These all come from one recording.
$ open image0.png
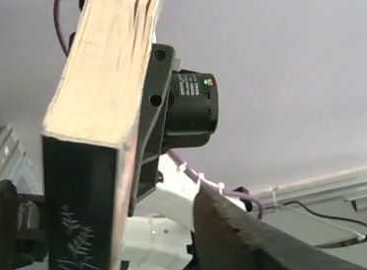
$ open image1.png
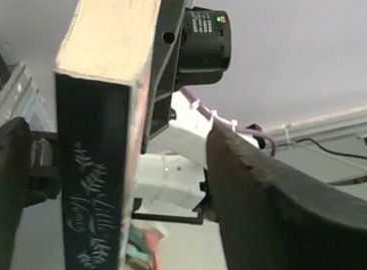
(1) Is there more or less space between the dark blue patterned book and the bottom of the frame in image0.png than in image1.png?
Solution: less
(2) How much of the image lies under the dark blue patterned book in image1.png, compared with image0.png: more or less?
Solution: more
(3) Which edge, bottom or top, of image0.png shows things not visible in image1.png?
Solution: top
